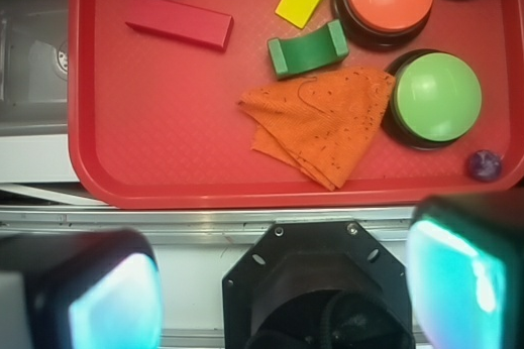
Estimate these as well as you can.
> Distance of the red tray from the lens? Round it. Tell me briefly.
The depth is 29 cm.
> Distance of the long flat red block from the lens? Round it. Tell me briefly.
The depth is 28 cm.
> open gripper how much for the long flat red block? Round it. Tell me briefly.
3 cm
> How long is the long flat red block at its longest point? Round it. Tell me briefly.
Around 9 cm long.
